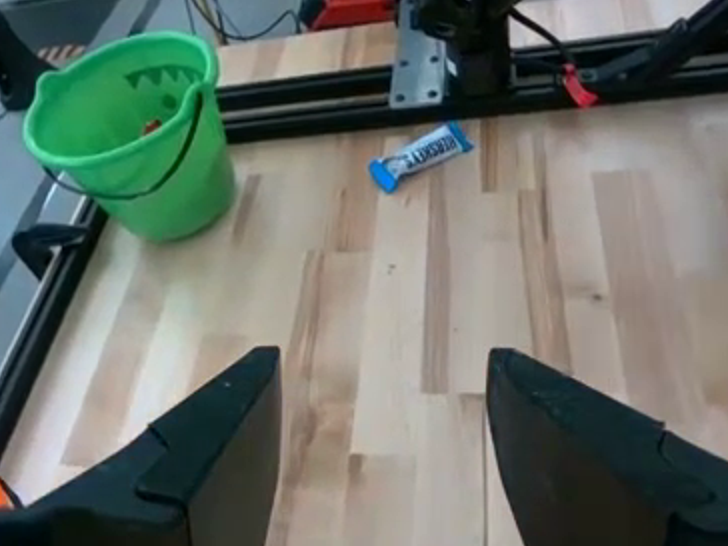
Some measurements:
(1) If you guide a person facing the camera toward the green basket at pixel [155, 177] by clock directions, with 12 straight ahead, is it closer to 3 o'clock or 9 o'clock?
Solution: 3 o'clock.
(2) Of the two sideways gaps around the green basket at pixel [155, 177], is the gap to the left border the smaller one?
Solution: Yes.
